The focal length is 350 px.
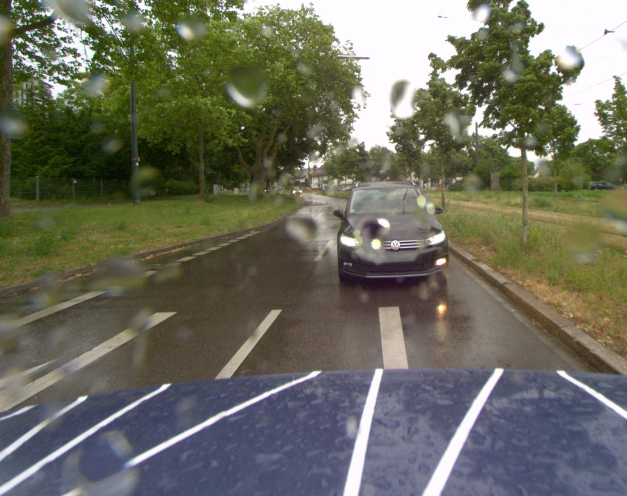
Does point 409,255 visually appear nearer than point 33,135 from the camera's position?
Yes

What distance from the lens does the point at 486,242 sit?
7636 mm

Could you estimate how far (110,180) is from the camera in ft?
91.3

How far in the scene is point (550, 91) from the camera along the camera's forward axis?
5.68m

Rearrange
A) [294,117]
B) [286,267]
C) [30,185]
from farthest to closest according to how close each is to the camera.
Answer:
[294,117] > [30,185] > [286,267]

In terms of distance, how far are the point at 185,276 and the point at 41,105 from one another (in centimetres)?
2208

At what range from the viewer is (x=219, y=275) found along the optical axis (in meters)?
7.77

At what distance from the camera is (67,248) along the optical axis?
9693 millimetres

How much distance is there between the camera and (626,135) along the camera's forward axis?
44.6 feet

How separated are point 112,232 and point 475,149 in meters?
59.3

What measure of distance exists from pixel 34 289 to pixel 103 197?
71.3ft

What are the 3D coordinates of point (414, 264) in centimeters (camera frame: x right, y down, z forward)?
(147, 24, 496)

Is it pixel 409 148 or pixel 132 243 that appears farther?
pixel 409 148

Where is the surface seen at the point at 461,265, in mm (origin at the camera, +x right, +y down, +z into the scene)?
(2936, 358, 6665)

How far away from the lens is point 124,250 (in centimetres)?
961

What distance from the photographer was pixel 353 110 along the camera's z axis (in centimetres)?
3260

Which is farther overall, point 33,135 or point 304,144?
point 304,144

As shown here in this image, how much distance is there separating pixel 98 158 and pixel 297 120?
13963 millimetres

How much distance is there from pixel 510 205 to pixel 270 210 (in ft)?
52.5

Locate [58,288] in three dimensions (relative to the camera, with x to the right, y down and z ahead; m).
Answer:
(-4.45, 0.62, 7.62)

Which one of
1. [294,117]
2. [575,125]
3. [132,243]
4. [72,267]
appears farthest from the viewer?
[294,117]

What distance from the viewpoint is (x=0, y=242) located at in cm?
980

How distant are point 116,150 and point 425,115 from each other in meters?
23.8
